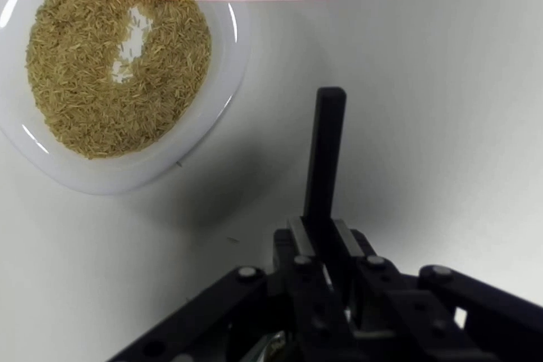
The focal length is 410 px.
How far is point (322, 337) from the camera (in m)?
0.089
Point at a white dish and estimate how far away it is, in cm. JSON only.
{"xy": [100, 176], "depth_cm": 31.9}
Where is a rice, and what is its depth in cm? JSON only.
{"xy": [107, 117], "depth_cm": 32.4}
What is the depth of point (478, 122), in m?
0.296
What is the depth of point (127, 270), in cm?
34.3
